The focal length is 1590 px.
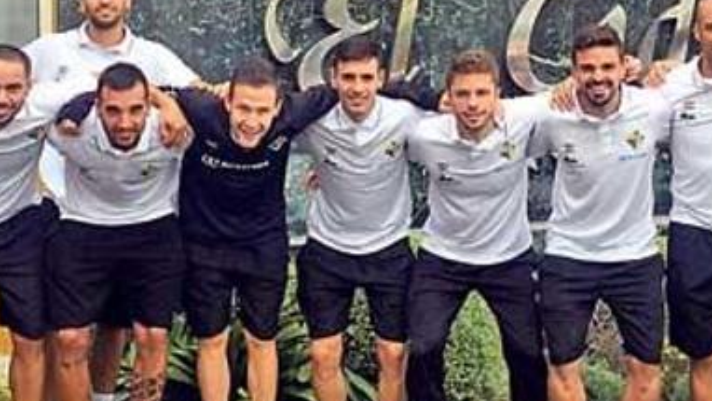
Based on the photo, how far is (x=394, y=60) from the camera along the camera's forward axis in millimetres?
8898

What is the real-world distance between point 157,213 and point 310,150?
2.26 ft

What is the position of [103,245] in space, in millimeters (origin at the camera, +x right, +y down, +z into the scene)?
(-1016, 180, 6498)

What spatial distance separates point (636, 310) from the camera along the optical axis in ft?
20.8

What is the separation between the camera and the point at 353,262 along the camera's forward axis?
6.63 meters

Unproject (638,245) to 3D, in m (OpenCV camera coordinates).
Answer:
(1.15, 0.18, 6.40)

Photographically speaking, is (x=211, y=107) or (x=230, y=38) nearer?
(x=211, y=107)

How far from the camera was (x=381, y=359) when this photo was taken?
670cm

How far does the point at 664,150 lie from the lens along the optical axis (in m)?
6.73

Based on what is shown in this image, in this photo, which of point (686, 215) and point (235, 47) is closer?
point (686, 215)

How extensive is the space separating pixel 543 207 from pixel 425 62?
3.47ft

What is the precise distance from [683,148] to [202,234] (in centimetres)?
200

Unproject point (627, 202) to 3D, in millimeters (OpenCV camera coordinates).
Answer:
(1099, 8, 6390)

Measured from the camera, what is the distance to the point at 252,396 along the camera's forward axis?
264 inches

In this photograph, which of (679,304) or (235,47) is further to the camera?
(235,47)

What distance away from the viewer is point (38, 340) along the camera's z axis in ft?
21.6

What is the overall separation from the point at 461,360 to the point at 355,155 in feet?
5.22

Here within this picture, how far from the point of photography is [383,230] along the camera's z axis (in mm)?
6665

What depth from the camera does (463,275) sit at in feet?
21.5

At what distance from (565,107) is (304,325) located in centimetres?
168

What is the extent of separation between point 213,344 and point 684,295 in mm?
1954
